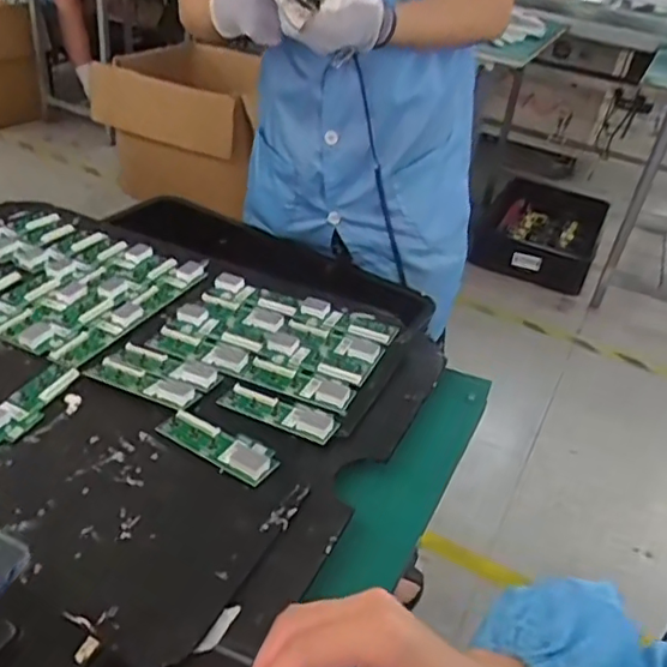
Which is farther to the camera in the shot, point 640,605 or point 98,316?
point 640,605

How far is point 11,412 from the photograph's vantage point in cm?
53.6

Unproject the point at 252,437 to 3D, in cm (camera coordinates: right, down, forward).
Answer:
(-6.4, 8.2, 54.1)

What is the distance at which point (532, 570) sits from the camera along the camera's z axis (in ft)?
4.714

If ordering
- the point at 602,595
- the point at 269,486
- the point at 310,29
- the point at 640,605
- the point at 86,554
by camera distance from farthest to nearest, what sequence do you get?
the point at 640,605 → the point at 310,29 → the point at 269,486 → the point at 86,554 → the point at 602,595

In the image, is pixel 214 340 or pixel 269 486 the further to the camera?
pixel 214 340

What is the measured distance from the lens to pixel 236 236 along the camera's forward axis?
127.1 centimetres

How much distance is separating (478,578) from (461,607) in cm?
8.5

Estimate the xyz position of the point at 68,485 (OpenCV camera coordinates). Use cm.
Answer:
(-19.0, 10.9, 49.2)

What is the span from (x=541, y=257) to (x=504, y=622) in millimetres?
2121

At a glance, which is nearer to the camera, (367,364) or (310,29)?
(367,364)

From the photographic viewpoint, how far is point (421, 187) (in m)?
1.085

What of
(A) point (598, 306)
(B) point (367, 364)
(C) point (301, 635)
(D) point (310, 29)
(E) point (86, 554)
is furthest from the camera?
(A) point (598, 306)

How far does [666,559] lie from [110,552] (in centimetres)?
137.7

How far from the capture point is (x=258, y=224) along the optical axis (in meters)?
1.243

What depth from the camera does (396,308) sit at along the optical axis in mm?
1198

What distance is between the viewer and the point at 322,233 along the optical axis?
115.1cm

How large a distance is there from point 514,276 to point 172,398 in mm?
1985

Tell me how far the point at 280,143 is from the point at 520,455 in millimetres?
1038

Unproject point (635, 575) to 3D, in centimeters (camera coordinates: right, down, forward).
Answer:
(64.8, 51.9, 147.1)

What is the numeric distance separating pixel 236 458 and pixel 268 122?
2.411 feet

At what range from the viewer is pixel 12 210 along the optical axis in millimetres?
821

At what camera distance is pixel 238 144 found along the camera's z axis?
226.8 centimetres
